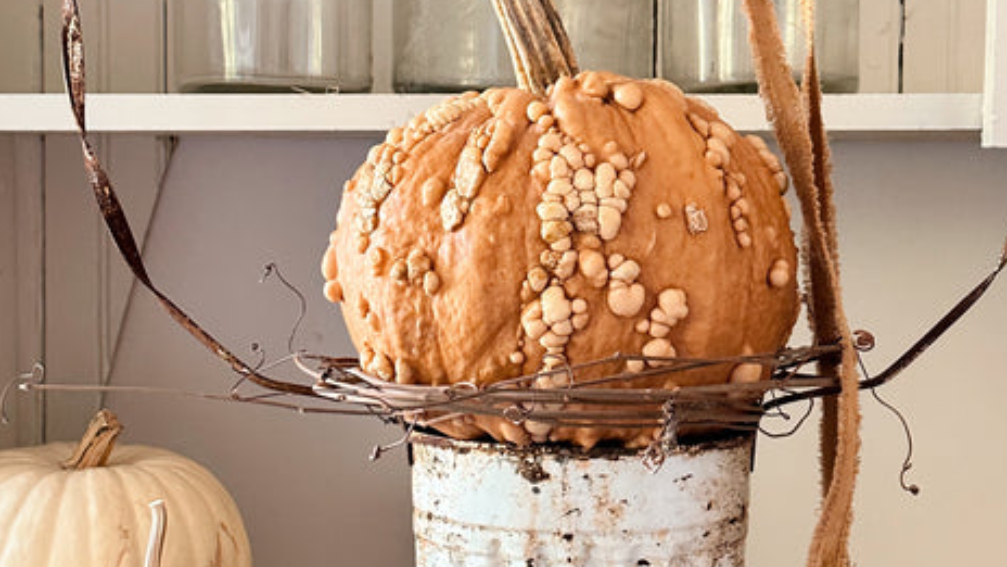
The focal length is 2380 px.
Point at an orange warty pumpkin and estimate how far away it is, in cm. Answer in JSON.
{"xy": [563, 240], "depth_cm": 101.5}
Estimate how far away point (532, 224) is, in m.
1.020
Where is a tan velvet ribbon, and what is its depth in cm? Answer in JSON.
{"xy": [804, 124], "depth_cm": 107.4}
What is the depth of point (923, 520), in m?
1.446
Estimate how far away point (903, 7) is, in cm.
143.0
